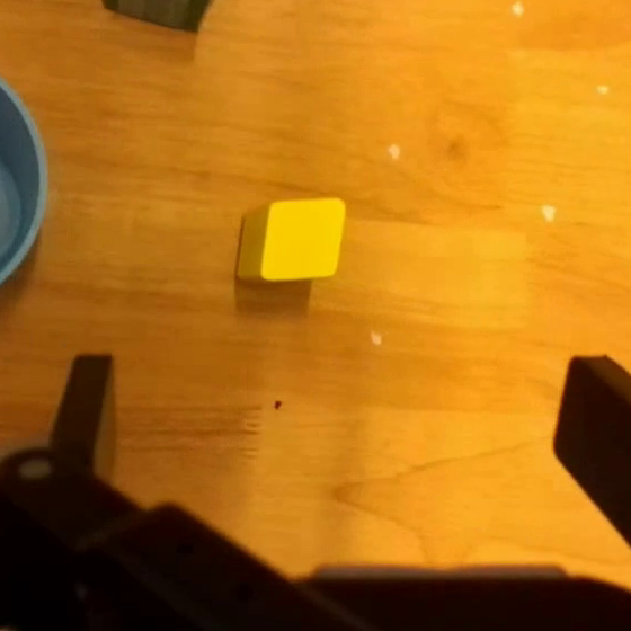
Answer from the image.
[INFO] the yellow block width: 1.6 in
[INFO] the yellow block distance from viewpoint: 12.0 in
